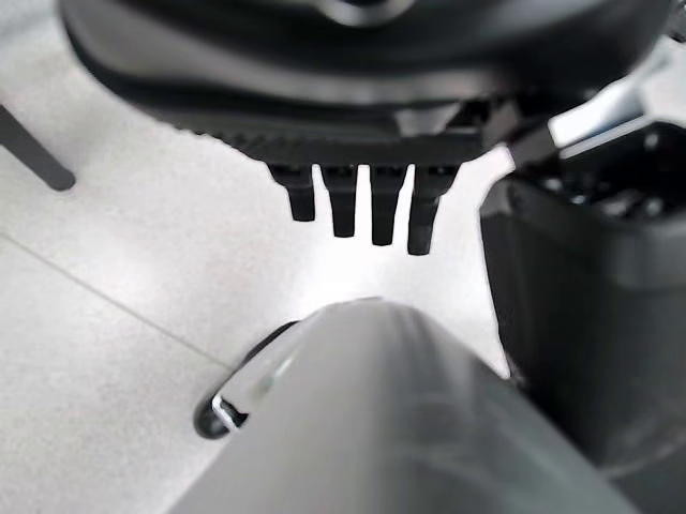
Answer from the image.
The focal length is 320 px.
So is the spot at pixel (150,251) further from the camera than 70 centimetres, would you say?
No.
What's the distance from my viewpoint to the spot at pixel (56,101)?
42 centimetres.
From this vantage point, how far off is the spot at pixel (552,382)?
6 centimetres.
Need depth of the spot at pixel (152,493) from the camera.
37 centimetres.
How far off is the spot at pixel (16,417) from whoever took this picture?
35 centimetres.
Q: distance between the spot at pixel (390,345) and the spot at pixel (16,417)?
48 centimetres.
